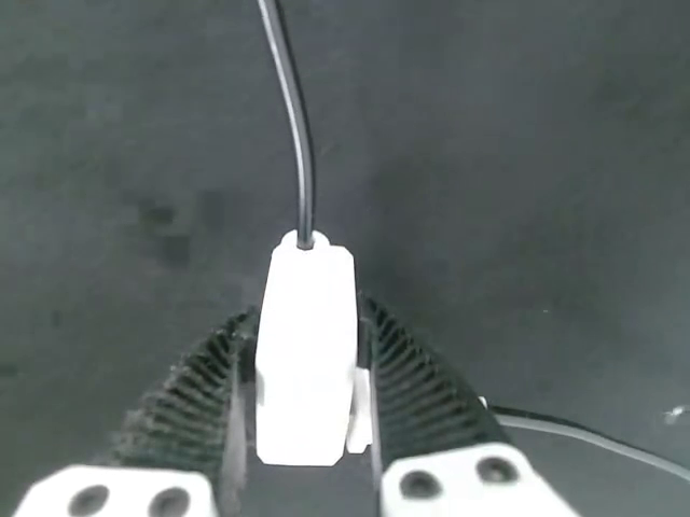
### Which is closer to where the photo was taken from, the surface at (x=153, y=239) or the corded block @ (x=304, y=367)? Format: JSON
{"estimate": "corded block @ (x=304, y=367)"}

